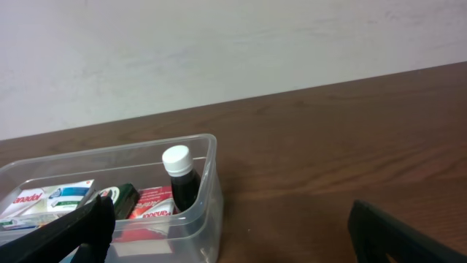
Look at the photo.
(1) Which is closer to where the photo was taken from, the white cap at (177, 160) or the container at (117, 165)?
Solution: the white cap
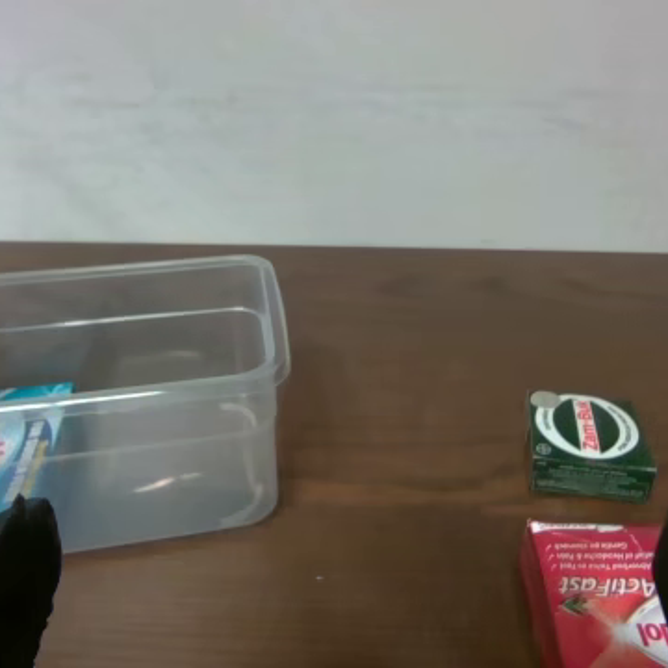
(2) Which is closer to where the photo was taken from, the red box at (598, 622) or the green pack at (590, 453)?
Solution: the red box
